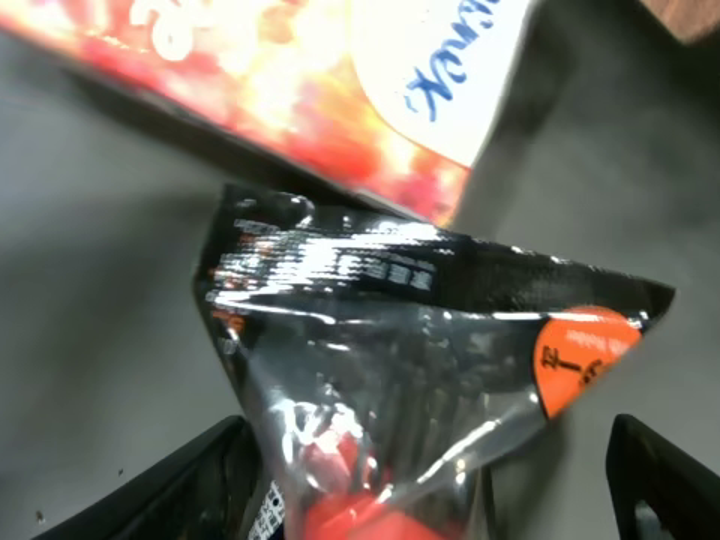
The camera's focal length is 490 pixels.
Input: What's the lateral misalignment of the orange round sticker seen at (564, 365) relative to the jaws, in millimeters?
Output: Right: 23 millimeters
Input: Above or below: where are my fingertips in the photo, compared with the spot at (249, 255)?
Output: Below
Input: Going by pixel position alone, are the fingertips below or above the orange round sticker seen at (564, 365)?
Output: Below
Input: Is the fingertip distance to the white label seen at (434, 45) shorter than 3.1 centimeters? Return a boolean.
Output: False
